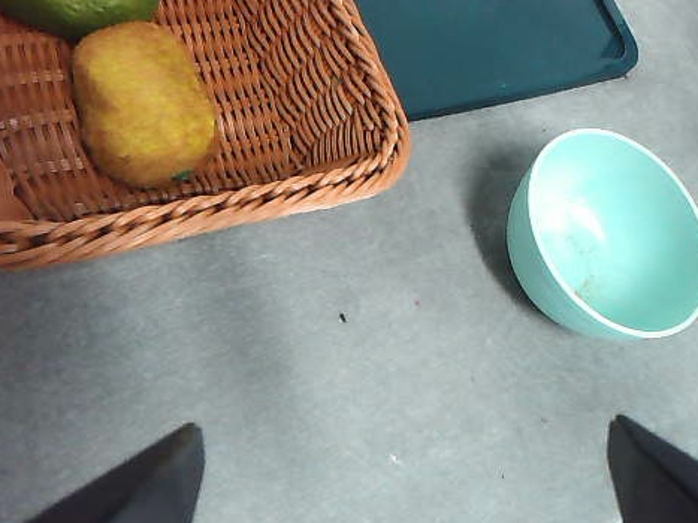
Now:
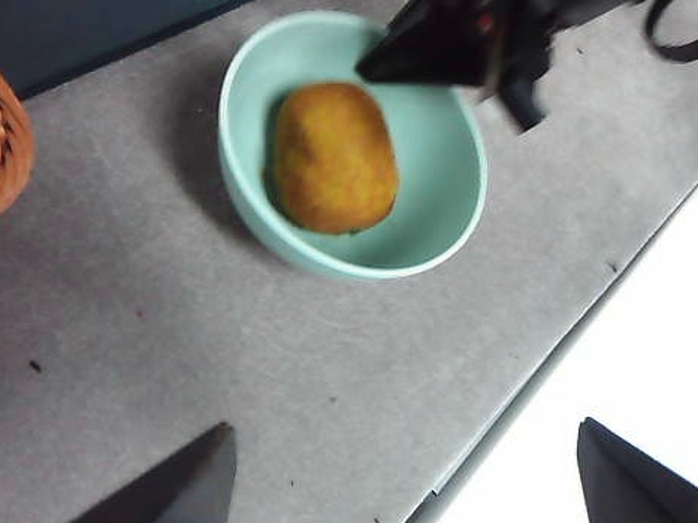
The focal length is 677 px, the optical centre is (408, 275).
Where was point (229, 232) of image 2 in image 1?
[488, 263]
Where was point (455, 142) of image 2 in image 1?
[692, 235]
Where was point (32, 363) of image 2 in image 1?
[341, 315]
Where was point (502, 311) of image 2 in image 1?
[694, 396]
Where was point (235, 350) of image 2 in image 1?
[478, 354]
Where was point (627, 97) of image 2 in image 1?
out of view
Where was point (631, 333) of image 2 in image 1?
out of view
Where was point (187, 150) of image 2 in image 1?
[471, 193]
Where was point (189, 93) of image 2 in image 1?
[480, 152]
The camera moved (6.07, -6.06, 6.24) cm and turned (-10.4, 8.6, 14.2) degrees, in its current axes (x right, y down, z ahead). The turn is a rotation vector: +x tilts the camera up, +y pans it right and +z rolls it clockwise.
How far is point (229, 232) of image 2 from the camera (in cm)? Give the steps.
Same point in image 1: (488, 263)
Lens distortion: small
Corrected for the turn = (488, 263) rotated by (10.4, -8.6, -14.2) degrees = (367, 133)
Parallax in x = 367 - 229 = 138 px
Pixels from centre = 367 - 408 = -41 px
Depth = (focal length * move right - pixels from centre * move ahead) / parallax = (677 * 6.07 - (-41) * 6.24) / 138 = (4109.39 - (-255.84)) / 138 = 4365.23 / 138 = 31.6 cm
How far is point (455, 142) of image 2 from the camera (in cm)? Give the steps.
Same point in image 1: (692, 235)
Lens distortion: small
Corrected for the turn = (692, 235) rotated by (10.4, -8.6, -14.2) degrees = (554, 59)
Parallax in x = 554 - 455 = 99 px
Pixels from centre = 554 - 408 = 146 px
Depth = (focal length * move right - pixels from centre * move ahead) / parallax = (677 * 6.07 - 146 * 6.24) / 99 = (4109.39 - 911.04) / 99 = 3198.35 / 99 = 32.3 cm
